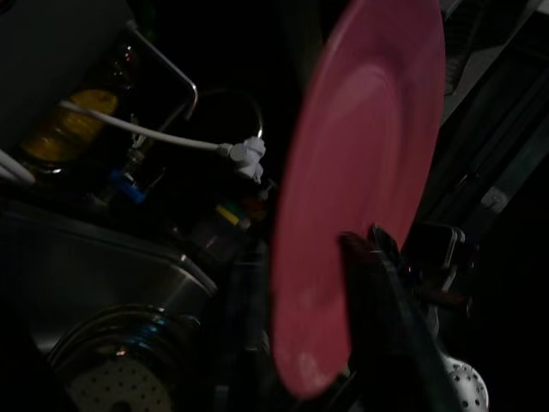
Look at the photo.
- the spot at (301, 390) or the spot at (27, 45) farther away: the spot at (27, 45)
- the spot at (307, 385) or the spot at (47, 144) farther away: the spot at (47, 144)
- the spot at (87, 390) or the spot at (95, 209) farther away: the spot at (95, 209)
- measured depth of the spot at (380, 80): 171 mm
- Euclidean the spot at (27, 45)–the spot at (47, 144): 179 mm
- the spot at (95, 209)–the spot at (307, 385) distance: 509 mm
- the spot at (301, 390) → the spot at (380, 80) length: 146 mm
